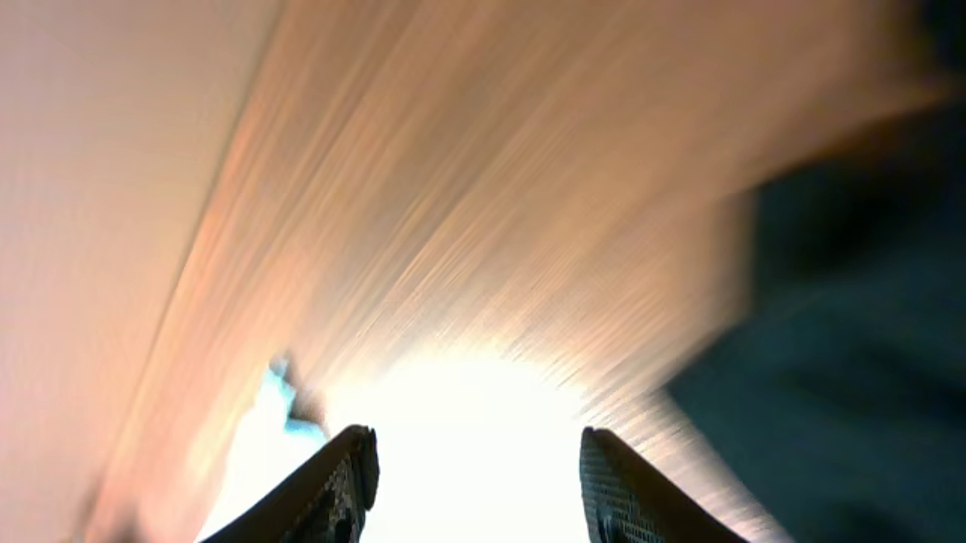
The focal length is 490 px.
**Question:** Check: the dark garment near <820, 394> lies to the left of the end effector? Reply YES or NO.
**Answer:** NO

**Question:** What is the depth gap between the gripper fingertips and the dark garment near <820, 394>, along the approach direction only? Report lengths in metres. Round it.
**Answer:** The dark garment near <820, 394> is 0.09 metres ahead.

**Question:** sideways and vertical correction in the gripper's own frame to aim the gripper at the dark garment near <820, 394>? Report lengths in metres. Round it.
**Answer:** You'd move 0.14 metres right and 0.06 metres down.

